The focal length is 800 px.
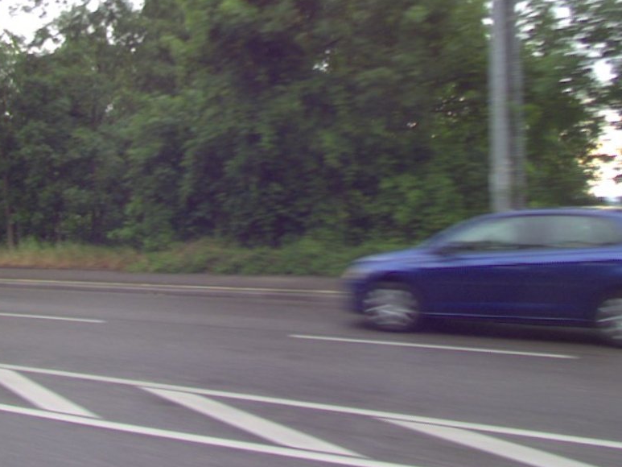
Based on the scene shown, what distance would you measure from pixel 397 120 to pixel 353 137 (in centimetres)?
97

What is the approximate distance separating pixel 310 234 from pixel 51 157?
876 cm

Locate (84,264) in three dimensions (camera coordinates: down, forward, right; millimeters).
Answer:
(758, 19382, -5636)

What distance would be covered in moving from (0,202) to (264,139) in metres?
12.0

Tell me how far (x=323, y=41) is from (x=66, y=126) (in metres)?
9.38

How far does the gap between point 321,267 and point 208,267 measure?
2862 millimetres

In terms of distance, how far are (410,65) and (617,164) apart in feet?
13.5

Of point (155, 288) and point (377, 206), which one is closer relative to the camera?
point (155, 288)

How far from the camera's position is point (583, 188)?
51.5ft

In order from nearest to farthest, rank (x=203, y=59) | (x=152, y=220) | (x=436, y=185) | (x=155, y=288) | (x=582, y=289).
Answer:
(x=582, y=289)
(x=155, y=288)
(x=436, y=185)
(x=203, y=59)
(x=152, y=220)

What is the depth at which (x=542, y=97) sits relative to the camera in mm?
14549

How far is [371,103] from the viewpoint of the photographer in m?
16.7

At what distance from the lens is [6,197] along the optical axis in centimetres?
2615

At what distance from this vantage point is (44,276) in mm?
18564

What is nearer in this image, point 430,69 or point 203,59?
point 430,69

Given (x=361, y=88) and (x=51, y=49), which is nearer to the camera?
(x=361, y=88)

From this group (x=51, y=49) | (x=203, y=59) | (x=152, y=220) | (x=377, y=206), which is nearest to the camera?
(x=203, y=59)

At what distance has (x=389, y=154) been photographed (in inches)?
683

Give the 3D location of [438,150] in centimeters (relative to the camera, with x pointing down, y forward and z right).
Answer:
(-170, 1734, 256)

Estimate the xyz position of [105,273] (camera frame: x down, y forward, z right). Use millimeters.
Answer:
(936, 18713, -4913)

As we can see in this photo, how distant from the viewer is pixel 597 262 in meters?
8.87

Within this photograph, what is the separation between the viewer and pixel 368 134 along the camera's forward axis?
1720 cm

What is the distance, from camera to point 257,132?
1715cm
